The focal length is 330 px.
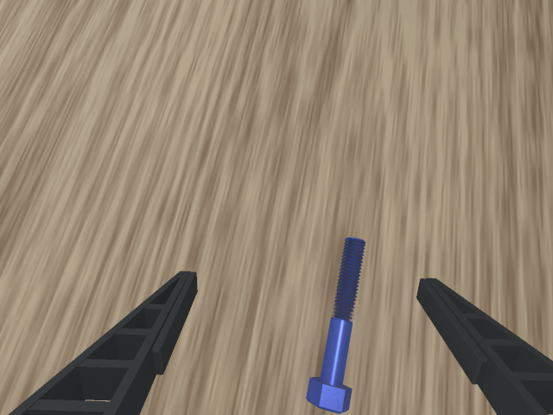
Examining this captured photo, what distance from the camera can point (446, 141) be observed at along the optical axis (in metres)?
0.145

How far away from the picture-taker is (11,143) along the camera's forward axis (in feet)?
0.471

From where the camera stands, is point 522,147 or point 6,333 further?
point 522,147

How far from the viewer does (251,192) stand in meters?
0.137

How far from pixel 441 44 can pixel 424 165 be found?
67 millimetres

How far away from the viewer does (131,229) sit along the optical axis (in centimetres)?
13.2

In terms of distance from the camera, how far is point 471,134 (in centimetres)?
14.6

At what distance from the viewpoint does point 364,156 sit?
142 millimetres

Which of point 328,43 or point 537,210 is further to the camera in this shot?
point 328,43

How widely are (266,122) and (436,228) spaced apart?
3.33 inches

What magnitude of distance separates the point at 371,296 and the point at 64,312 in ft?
0.378

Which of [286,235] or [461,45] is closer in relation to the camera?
[286,235]

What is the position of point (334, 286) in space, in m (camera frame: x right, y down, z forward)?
(0.022, 0.030, 0.126)

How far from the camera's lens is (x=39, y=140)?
0.144m

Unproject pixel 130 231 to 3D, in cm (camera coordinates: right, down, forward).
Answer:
(-5.9, 1.0, 13.2)

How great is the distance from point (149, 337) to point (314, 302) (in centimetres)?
6.6

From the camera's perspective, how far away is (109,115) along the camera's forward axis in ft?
0.486
